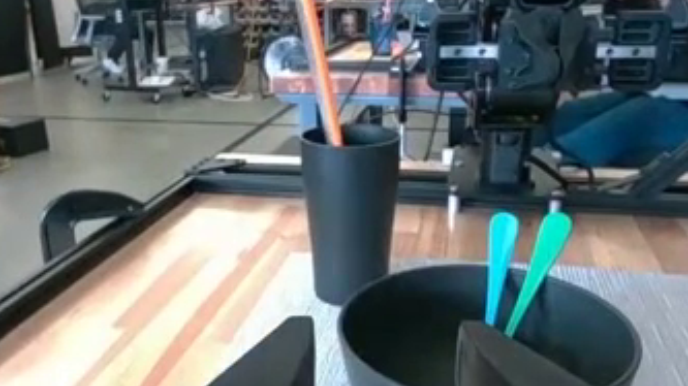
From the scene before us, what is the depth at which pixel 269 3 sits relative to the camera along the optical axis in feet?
16.306

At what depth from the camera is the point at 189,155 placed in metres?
3.717

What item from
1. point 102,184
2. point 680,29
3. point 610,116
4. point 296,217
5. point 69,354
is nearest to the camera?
point 69,354

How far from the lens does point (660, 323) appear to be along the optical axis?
503mm

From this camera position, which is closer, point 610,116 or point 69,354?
point 69,354

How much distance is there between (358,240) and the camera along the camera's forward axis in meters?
0.512

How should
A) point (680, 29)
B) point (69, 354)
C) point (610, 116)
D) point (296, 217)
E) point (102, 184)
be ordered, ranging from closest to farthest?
point (69, 354) → point (680, 29) → point (296, 217) → point (610, 116) → point (102, 184)

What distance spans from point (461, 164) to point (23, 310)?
0.508 m

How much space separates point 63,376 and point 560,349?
321 mm

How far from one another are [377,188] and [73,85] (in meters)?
5.362

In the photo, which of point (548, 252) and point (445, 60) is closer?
point (548, 252)

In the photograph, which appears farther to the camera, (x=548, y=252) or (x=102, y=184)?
(x=102, y=184)

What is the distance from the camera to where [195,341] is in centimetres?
48.1

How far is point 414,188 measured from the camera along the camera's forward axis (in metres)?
0.783

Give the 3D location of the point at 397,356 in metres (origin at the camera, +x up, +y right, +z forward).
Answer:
(-0.098, 0.032, 0.394)

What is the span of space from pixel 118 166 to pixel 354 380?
3450mm

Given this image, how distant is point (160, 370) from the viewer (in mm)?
445

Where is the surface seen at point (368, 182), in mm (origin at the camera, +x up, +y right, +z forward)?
(7, 18, 494)

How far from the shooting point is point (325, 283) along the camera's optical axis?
1.760ft

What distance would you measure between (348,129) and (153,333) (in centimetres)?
21.7

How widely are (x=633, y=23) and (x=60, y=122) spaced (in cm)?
455.9

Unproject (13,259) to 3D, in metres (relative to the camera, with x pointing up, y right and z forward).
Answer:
(-0.241, -1.202, 2.400)

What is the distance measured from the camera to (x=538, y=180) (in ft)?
2.510
